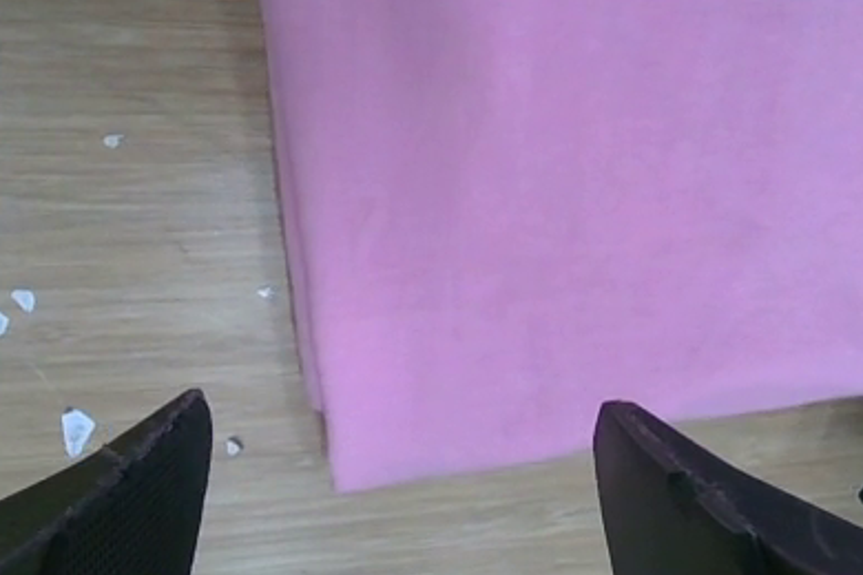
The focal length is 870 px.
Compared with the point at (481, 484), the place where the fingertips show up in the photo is higher.
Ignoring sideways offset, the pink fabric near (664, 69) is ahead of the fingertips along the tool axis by 11 centimetres.
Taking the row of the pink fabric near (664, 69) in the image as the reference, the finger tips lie below it.
